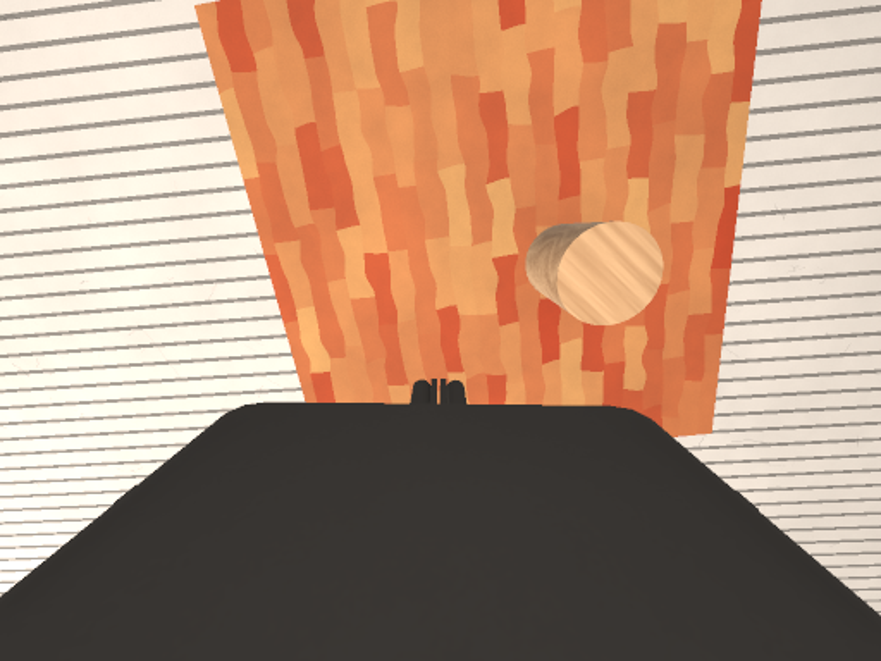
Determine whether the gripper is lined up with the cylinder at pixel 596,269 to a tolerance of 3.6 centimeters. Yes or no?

No

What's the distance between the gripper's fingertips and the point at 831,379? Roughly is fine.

Approximately 30 centimeters

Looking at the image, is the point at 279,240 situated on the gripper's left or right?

Left

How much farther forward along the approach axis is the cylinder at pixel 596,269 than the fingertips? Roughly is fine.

Approximately 4 centimeters

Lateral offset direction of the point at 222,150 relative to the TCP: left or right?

Left

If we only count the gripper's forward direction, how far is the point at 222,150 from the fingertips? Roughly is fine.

Approximately 12 centimeters

